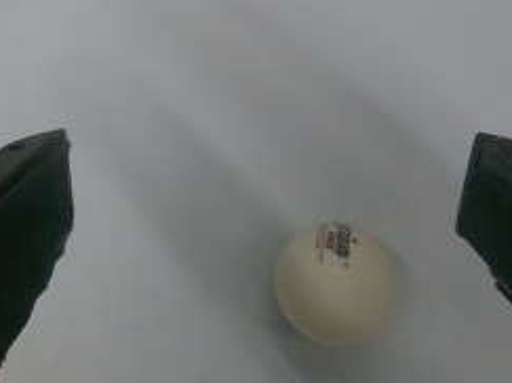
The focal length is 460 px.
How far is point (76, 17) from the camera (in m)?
0.226
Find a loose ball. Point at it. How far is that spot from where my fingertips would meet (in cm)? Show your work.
Where the fingertips would meet: at (254, 156), depth ~ 11.2 cm
Loose ball: at (340, 285), depth ~ 14.1 cm
Forward = object depth - fingertip depth = 14.1 - 11.2 = 2.9 cm
Right of the fingertips ~ 2.9 cm
Down from the fingertips ~ 4.1 cm
Straight-line distance = sqrt(forward**2 + right**2 + down**2) = sqrt(2.9**2 + 2.9**2 + 4.1**2) = 5.8 cm
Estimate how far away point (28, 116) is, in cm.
20.7
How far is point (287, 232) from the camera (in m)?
0.185
